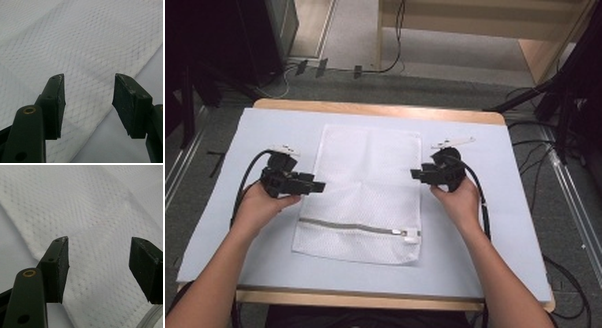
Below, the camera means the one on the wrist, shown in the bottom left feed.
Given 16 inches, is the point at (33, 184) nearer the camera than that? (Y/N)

Y

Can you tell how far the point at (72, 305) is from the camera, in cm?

13.5 centimetres

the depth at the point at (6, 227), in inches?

5.8 inches

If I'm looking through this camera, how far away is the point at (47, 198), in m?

0.171 metres

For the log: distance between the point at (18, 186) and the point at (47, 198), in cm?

3.4 centimetres

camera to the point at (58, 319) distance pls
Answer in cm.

12.8 centimetres

